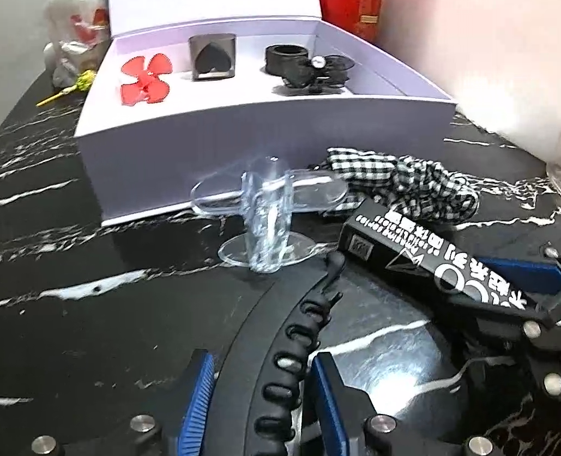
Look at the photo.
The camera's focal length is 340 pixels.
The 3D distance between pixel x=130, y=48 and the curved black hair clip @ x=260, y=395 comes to 33.8 centimeters.
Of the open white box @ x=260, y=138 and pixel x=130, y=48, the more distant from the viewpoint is pixel x=130, y=48.
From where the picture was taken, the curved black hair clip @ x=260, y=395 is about 10.0 centimeters away.
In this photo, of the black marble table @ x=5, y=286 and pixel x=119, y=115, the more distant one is pixel x=119, y=115.
